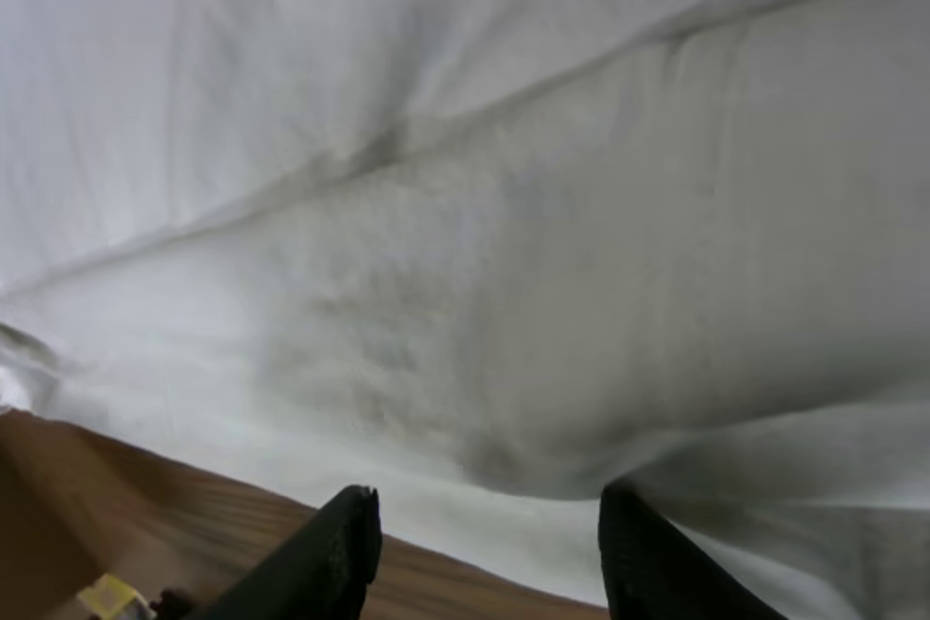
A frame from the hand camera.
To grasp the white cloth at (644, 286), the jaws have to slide right.
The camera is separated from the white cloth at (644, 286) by 3 in.
